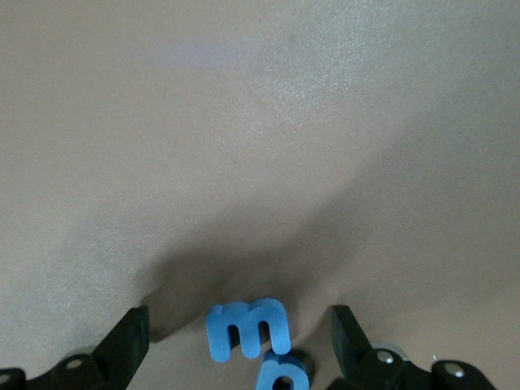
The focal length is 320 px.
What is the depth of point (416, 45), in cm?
13.7
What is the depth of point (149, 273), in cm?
14.7
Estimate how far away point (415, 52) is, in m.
0.137
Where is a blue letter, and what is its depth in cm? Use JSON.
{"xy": [240, 314], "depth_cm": 14.1}
